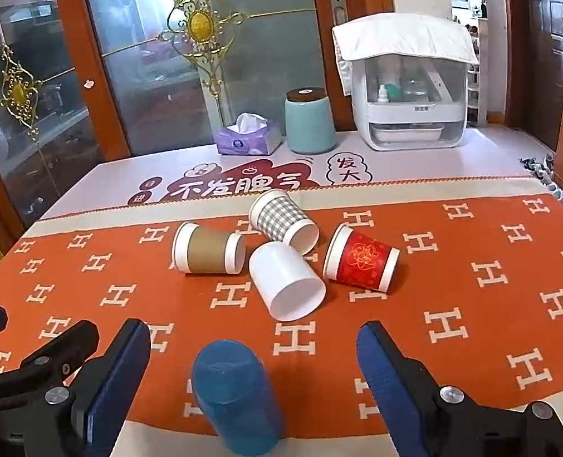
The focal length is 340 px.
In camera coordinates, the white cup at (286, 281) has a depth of 36 cm.
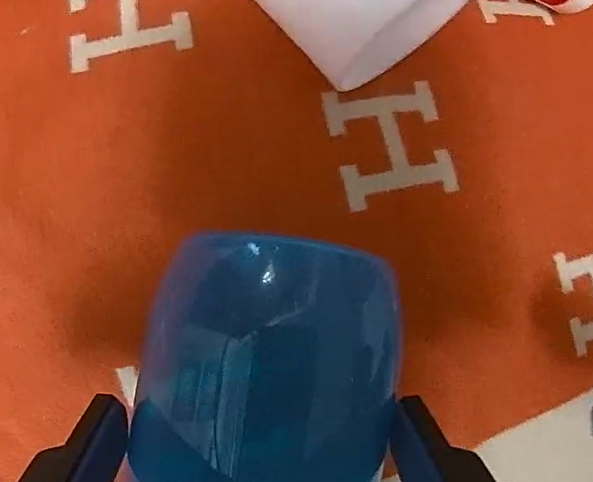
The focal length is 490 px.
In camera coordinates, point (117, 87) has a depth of 16 cm.
